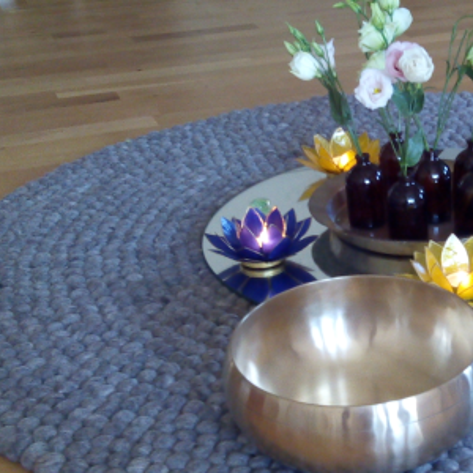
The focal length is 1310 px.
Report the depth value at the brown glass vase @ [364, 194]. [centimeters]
approximately 165.9 cm
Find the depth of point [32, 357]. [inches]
approximately 60.9 in
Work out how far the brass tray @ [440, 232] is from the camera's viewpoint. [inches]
approximately 65.6 in
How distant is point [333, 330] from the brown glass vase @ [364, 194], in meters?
approximately 0.240 m
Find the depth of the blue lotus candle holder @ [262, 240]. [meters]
approximately 1.621 m
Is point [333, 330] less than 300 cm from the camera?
yes
